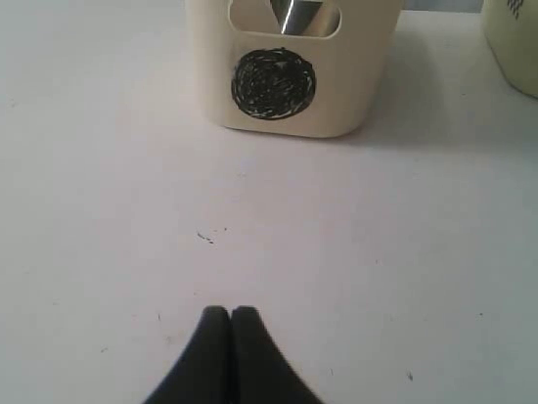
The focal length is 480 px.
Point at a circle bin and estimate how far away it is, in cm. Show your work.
Location: (265, 80)
Opposite edges: (196, 68), (381, 68)
Size in pixels = 381 - 196 = 185 px
Real size: about 14.8 cm
Distance = focal length * real size / size in pixels = 480 * 14.8 / 185 = 38.4 cm
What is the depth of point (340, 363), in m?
0.262
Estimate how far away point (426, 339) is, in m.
0.274
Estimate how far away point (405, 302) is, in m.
0.294
